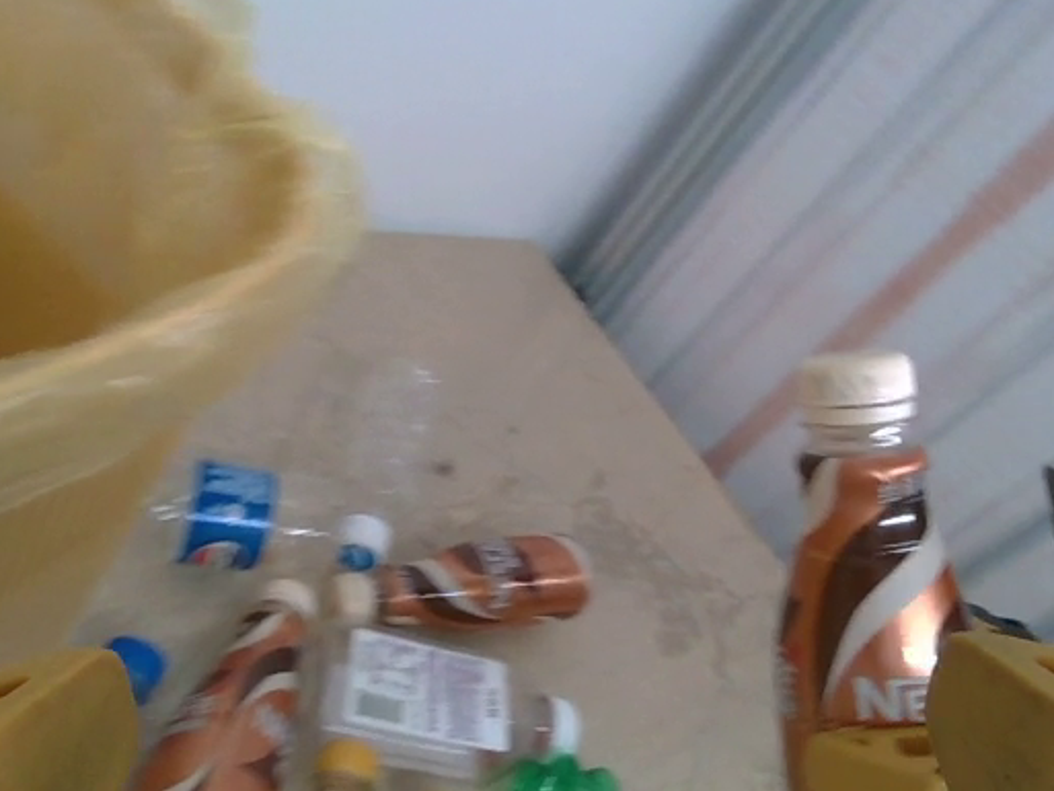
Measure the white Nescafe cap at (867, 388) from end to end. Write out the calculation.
Physical span: about 3.2 cm
Endpoints: (798, 388), (915, 388)
Span in the image = 915 - 798 = 117 px
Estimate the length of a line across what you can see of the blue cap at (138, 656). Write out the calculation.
Physical span: about 2.6 cm
Endpoints: (128, 637), (156, 688)
Span in the image = sqrt((156 - 128)^2 + (688 - 637)^2) = 58 px
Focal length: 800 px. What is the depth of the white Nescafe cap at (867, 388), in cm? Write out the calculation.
Depth = focal length * physical span / span in the image = 800 * 3.2 / 117 = 21.9 cm
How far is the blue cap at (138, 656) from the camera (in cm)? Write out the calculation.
Depth = focal length * physical span / span in the image = 800 * 2.6 / 58 = 35.9 cm
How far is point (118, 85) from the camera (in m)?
0.248
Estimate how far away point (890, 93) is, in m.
0.728
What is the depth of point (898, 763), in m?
0.209
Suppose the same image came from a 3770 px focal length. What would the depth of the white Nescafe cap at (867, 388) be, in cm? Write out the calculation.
Depth = focal length * physical span / span in the image = 3770 * 3.2 / 117 = 103.1 cm
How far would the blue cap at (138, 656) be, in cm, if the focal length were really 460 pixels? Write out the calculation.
Depth = focal length * physical span / span in the image = 460 * 2.6 / 58 = 20.6 cm
